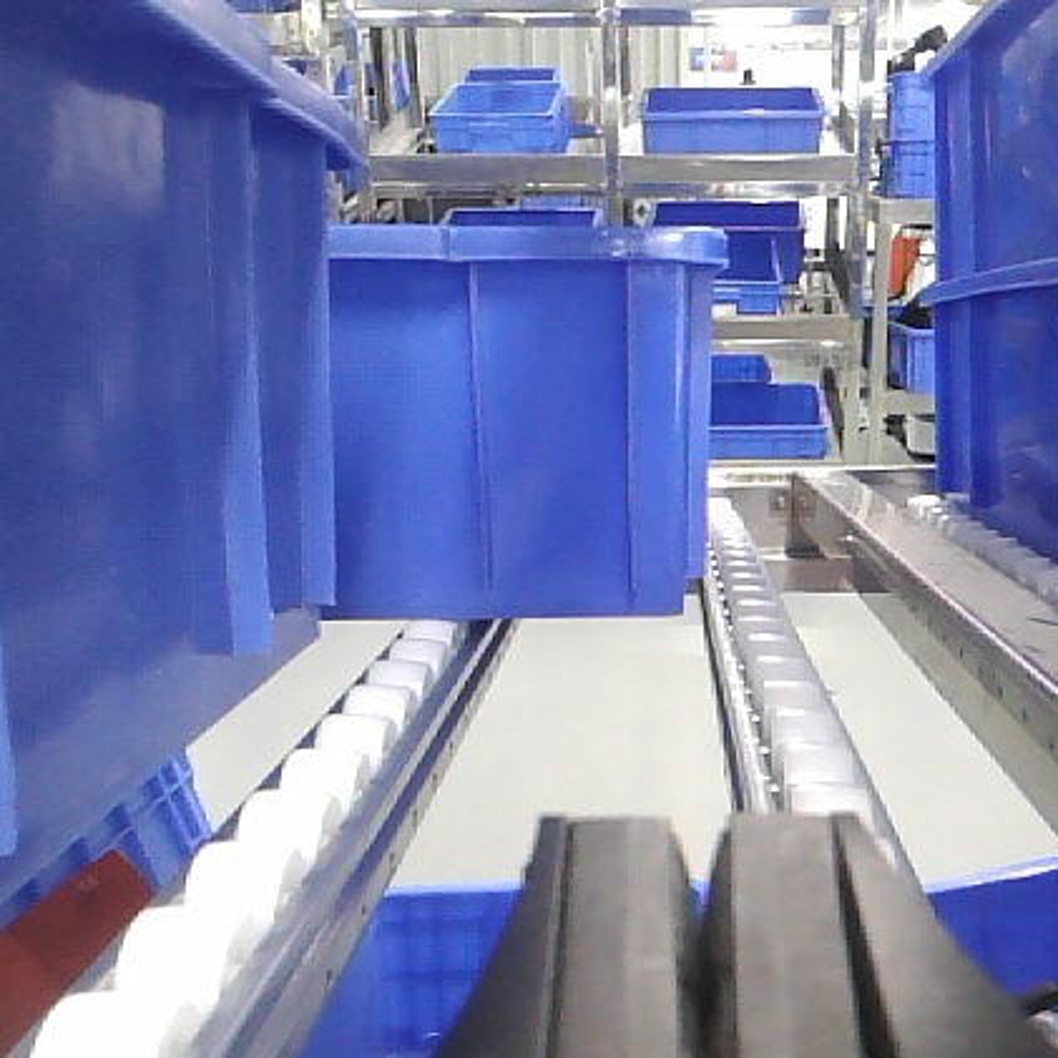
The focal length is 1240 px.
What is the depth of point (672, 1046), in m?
0.080
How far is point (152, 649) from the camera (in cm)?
32.4
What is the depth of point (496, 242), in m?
0.516
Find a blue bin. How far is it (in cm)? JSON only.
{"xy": [518, 370], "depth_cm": 53.6}
